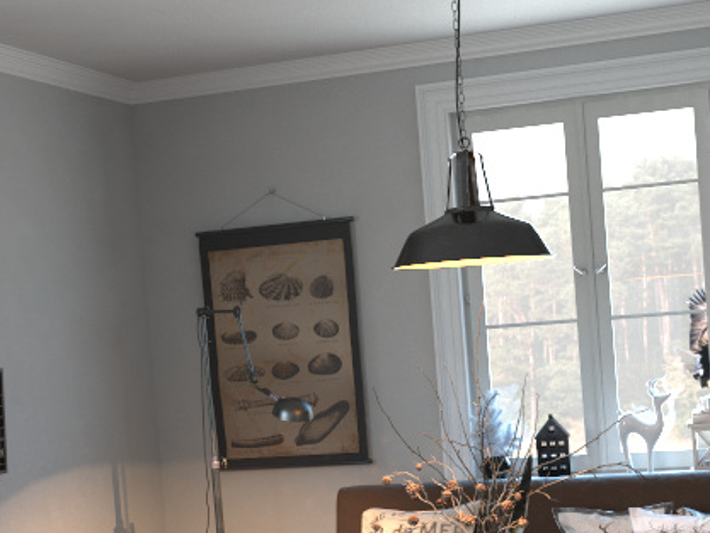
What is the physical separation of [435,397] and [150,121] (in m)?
1.92

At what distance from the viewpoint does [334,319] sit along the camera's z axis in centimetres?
696

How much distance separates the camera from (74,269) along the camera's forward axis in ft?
21.9

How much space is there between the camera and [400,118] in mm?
6914

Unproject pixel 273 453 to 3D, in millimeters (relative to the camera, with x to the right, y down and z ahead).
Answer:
(-384, 880, 7056)

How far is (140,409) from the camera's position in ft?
23.4

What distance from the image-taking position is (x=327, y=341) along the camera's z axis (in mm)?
6967

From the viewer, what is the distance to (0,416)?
19.4 ft

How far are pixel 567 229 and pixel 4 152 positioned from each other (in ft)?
7.97

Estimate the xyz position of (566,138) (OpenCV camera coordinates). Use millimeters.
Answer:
(929, -557, 6706)

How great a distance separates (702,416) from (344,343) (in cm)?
167

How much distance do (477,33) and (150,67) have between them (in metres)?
1.47

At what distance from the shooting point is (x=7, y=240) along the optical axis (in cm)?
620

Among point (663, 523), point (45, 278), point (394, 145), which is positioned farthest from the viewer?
point (394, 145)

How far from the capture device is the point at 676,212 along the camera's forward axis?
6545 millimetres

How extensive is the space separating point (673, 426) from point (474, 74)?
70.4 inches

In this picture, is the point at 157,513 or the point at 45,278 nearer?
the point at 45,278

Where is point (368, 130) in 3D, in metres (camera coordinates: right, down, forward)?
(0.06, -0.61, 6.96)

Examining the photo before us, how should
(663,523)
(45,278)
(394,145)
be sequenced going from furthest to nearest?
1. (394,145)
2. (45,278)
3. (663,523)

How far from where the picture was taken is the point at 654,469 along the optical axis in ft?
21.5

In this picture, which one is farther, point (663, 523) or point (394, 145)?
point (394, 145)

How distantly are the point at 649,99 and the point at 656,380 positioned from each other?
1.21 metres

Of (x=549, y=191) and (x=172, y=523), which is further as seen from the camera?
(x=172, y=523)
